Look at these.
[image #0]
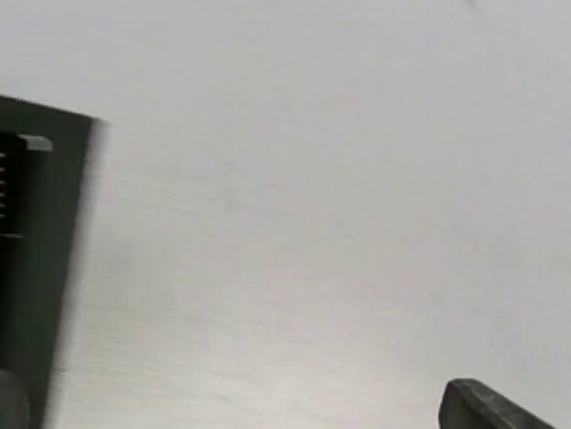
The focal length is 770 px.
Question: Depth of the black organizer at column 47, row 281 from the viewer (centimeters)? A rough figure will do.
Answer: approximately 20 cm

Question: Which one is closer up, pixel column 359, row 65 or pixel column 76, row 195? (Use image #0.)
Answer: pixel column 76, row 195

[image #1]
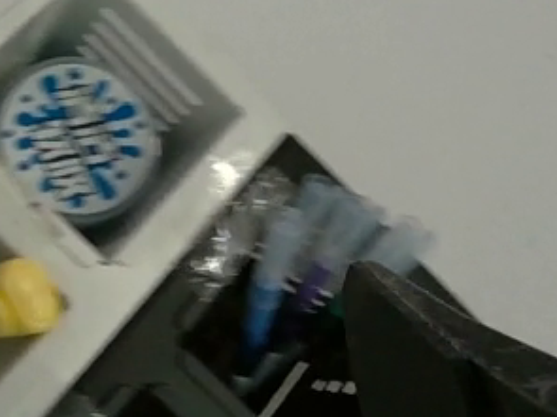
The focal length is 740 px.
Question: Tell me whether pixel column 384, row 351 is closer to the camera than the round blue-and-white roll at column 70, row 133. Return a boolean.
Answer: true

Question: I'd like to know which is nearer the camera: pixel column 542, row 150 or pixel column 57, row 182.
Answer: pixel column 57, row 182

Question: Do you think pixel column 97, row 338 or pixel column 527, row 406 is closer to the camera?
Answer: pixel column 527, row 406

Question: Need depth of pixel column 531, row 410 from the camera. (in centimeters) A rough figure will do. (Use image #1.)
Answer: approximately 8 cm

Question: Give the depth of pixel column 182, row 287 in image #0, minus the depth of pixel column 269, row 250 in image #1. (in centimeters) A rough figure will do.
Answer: 9 cm

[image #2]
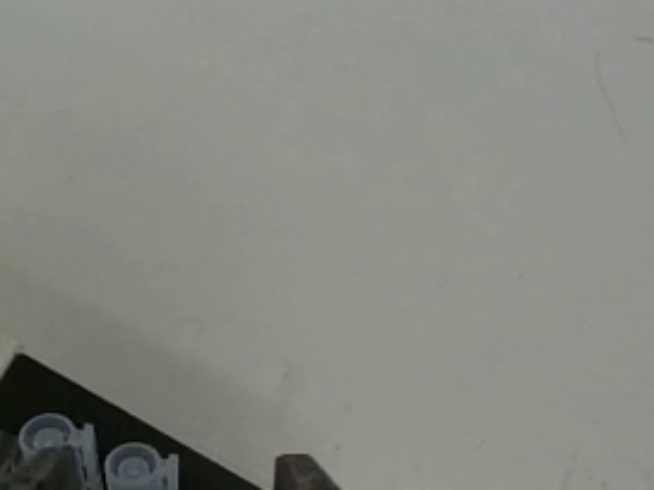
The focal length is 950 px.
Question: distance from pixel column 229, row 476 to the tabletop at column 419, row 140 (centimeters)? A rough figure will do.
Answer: approximately 21 cm

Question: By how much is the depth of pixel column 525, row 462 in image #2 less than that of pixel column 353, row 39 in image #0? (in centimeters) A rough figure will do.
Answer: 7 cm

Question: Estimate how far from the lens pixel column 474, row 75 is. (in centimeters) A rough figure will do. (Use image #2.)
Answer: approximately 40 cm

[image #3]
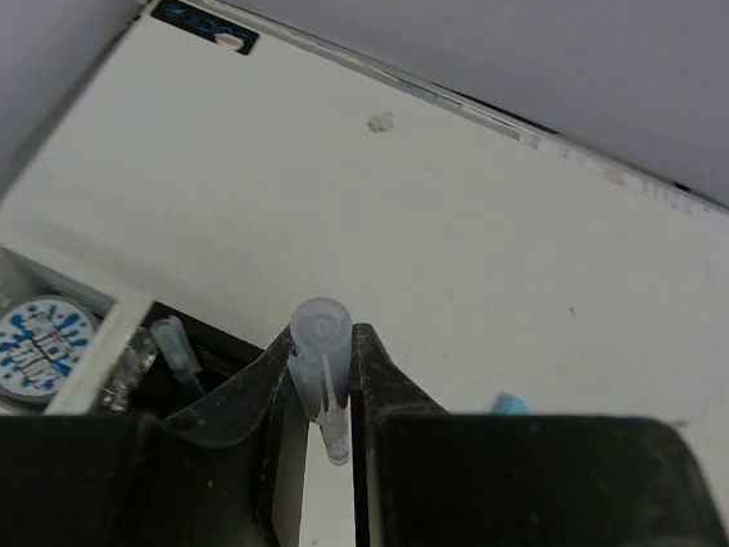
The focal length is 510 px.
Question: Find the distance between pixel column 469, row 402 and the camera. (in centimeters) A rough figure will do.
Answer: approximately 43 cm

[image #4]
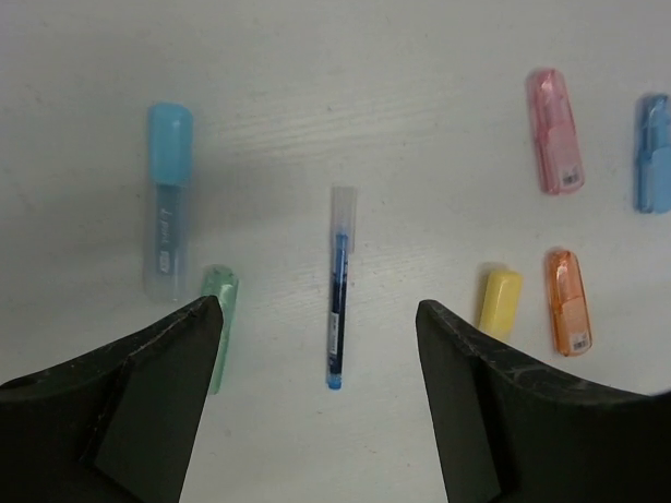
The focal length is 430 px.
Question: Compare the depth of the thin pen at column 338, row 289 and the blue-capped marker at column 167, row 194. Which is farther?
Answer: the thin pen

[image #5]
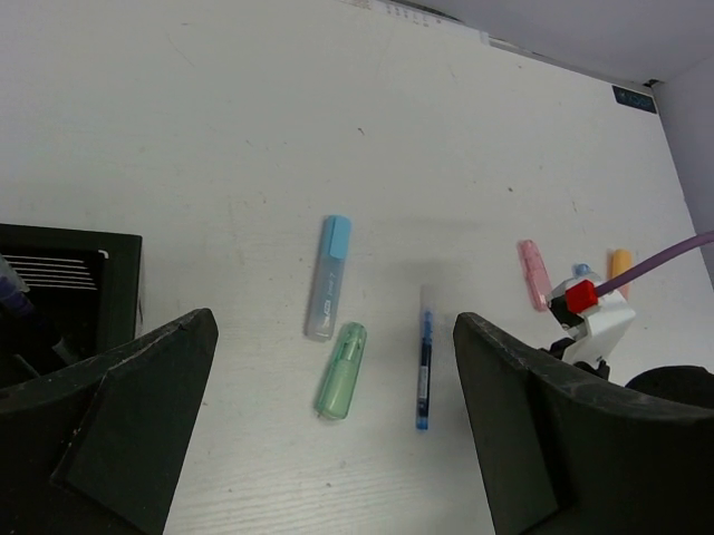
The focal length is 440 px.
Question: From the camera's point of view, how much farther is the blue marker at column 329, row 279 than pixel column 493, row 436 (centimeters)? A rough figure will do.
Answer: approximately 28 cm

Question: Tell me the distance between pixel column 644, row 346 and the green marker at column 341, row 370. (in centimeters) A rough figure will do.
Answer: approximately 44 cm

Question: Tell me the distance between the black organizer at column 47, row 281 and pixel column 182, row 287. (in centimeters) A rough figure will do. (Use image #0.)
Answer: approximately 15 cm

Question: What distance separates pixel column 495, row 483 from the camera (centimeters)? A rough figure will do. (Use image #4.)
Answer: approximately 8 cm

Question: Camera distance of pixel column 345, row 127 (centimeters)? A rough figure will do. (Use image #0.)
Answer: approximately 41 cm

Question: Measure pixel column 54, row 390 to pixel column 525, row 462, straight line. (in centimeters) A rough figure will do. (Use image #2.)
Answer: approximately 21 cm

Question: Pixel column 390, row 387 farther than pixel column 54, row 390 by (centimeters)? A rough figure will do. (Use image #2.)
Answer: approximately 15 cm

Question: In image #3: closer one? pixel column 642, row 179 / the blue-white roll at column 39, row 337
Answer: the blue-white roll at column 39, row 337

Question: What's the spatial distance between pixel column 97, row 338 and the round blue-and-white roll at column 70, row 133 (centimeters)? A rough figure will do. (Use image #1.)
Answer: approximately 8 cm

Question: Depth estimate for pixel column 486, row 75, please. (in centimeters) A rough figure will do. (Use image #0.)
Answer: approximately 45 cm

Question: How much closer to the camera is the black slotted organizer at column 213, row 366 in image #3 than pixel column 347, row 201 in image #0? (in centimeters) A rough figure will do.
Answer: 10 cm

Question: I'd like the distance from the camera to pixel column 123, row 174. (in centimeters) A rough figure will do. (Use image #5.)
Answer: approximately 36 cm

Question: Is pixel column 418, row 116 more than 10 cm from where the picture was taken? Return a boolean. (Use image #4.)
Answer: true

